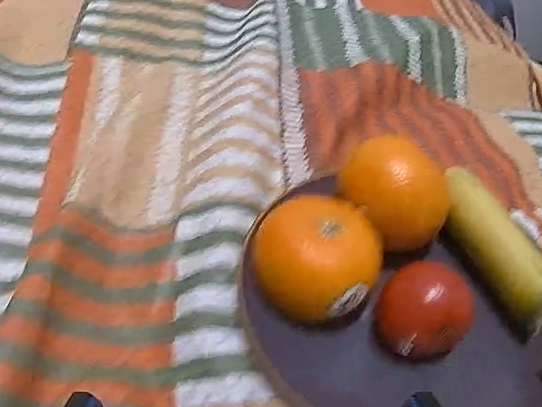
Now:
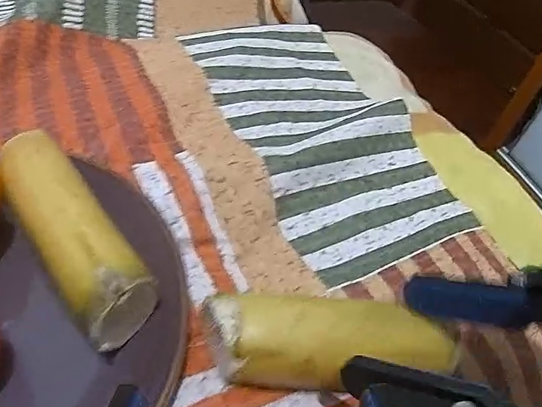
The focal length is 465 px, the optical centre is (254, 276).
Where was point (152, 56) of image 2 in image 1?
[490, 124]
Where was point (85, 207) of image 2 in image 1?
[523, 235]
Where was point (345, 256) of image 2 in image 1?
out of view
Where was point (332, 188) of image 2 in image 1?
out of view
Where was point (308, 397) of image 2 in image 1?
out of view
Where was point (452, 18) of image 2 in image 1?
out of view
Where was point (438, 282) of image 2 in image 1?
out of view
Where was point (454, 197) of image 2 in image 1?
out of view
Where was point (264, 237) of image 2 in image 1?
out of view
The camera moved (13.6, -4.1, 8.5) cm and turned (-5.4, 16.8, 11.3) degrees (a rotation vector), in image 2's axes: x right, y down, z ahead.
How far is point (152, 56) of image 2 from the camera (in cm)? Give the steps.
Match in image 1: (490, 124)
Lens distortion: too large to triangulate
Depth ≈ 29.3 cm
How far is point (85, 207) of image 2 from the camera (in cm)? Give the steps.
Match in image 1: (523, 235)
Lens distortion: too large to triangulate
Depth ≈ 17.3 cm
